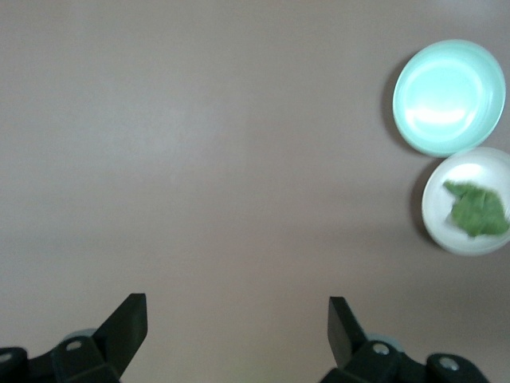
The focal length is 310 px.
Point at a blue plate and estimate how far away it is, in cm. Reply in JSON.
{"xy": [450, 89], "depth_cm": 56.6}
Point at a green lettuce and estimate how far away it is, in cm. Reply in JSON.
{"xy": [479, 209], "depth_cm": 58.3}
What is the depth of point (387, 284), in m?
0.627
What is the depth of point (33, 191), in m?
0.628
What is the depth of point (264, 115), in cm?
59.2
